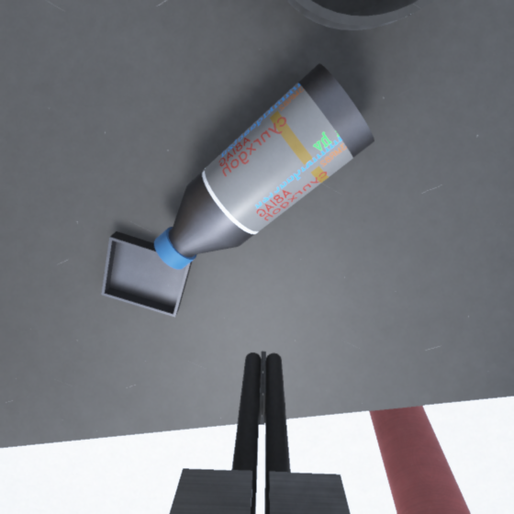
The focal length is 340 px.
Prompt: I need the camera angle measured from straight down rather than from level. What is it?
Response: 27 deg.

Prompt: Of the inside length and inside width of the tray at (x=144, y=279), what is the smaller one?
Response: 0.05 meters.

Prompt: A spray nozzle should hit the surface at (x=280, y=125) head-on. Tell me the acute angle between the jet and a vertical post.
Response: 40 deg.

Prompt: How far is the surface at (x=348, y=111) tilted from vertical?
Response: 89 deg.

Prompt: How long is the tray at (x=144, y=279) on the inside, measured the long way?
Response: 0.06 meters.

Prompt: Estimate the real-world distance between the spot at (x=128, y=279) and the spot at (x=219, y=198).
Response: 0.14 meters.

